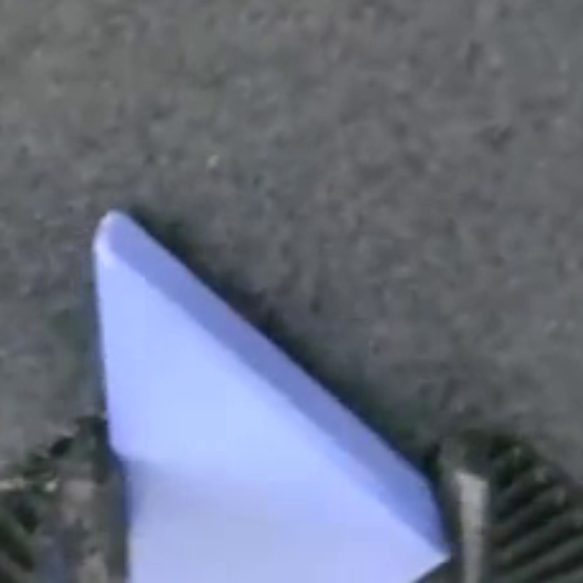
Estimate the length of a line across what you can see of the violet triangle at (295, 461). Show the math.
True size: about 3.0 cm
Edge pixels: (126, 477), (395, 453)
Size in pixels = sqrt((395 - 126)^2 + (477 - 453)^2) = 270 px
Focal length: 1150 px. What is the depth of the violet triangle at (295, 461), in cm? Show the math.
Depth = focal length * true size / size in pixels = 1150 * 3.0 / 270 = 12.8 cm
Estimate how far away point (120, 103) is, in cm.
10.6
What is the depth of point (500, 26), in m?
0.099
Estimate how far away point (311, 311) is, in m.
0.117
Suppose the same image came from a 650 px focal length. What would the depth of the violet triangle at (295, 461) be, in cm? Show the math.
Depth = focal length * true size / size in pixels = 650 * 3.0 / 270 = 7.2 cm
